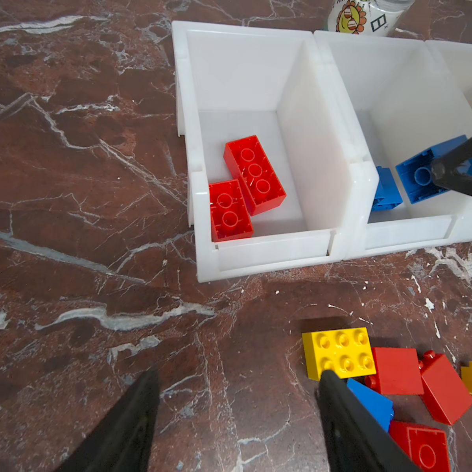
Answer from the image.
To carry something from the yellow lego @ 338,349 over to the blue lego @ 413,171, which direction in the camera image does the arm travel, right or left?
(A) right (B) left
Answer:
A
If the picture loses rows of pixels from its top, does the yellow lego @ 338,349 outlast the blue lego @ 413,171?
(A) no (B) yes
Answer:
B
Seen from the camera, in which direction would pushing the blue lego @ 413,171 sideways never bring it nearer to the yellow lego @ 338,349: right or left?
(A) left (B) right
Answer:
B
